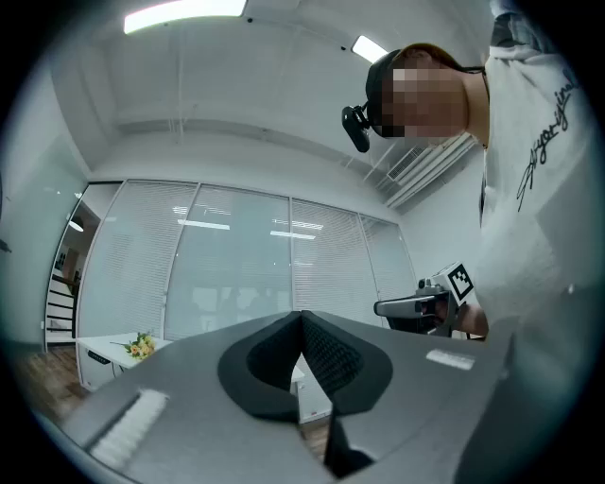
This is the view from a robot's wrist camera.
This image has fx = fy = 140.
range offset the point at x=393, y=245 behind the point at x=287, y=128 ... 0.35 m
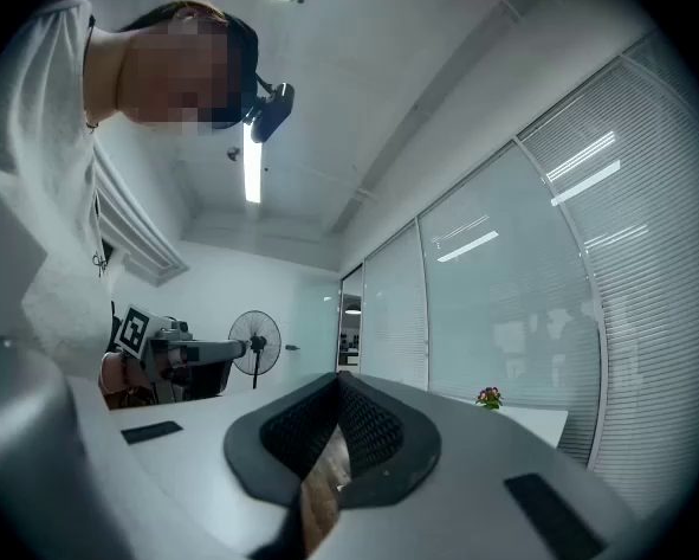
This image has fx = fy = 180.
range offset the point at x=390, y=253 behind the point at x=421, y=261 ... 0.52 m
